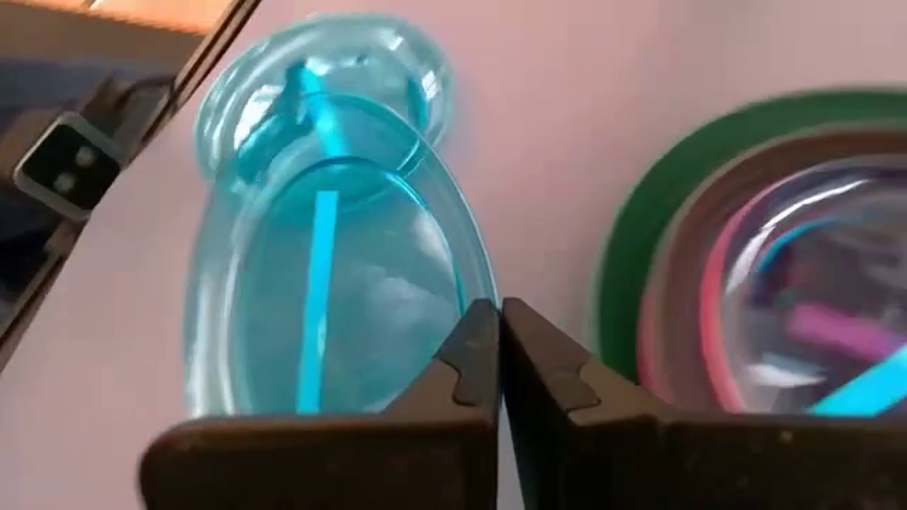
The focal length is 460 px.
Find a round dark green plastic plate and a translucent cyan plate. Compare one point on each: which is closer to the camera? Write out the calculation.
Round dark green plastic plate: at (770, 119), depth ≈ 21.0 cm
Translucent cyan plate: at (363, 55), depth ≈ 31.0 cm
Compare the depths: 21.0 < 31.0
Closer to the camera: round dark green plastic plate
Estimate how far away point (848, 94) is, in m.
0.213
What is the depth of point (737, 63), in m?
0.280
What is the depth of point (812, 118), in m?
0.206
